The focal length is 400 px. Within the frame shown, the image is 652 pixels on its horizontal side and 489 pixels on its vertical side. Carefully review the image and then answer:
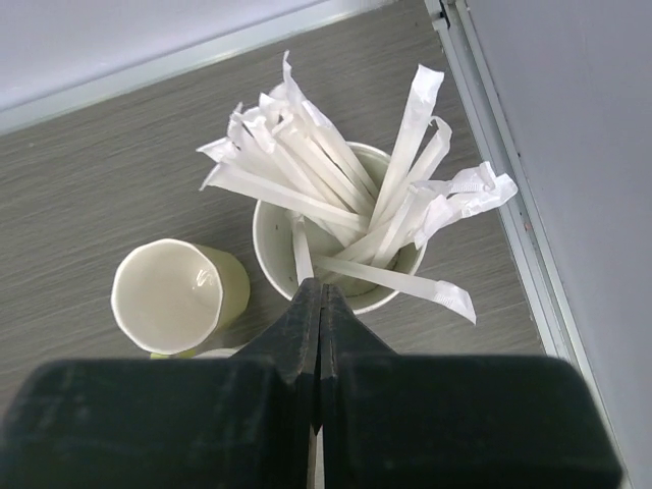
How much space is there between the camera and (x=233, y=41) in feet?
1.364

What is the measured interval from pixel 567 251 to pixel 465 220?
9.7cm

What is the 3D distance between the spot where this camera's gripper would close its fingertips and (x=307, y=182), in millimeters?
98

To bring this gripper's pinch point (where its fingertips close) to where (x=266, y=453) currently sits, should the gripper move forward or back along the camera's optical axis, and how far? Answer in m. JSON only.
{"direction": "back", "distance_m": 0.111}

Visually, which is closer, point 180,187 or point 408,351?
point 408,351

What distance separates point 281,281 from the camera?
10.17 inches

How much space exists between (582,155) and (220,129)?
0.326 m

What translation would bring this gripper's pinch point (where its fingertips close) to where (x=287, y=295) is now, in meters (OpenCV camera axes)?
(-0.021, 0.013, 0.087)

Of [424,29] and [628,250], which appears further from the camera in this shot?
[424,29]

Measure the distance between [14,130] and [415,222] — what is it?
1.482ft

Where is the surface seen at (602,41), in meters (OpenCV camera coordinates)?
(0.176, -0.130, 0.253)

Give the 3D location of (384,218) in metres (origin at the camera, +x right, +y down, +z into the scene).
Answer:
(0.037, -0.016, 0.258)

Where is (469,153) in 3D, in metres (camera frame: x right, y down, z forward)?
(0.139, -0.089, 0.392)

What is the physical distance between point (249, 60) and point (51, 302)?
1.056ft

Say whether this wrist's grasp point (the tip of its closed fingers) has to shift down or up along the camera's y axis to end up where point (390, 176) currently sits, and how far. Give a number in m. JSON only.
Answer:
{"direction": "up", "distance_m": 0.057}

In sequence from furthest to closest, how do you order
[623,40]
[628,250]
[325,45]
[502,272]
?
[325,45]
[502,272]
[628,250]
[623,40]

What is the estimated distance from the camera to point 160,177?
0.407 m

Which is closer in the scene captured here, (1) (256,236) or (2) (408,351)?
(1) (256,236)

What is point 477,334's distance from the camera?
37.6 centimetres

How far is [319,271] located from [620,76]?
230 millimetres

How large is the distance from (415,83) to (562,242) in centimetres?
26.6

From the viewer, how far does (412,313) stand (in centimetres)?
38.1

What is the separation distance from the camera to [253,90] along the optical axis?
0.407 metres

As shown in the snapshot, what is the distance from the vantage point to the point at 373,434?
0.100ft

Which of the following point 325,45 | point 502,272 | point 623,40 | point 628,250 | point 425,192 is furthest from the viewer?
point 325,45

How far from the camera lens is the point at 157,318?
0.315m

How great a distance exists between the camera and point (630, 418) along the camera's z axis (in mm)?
347
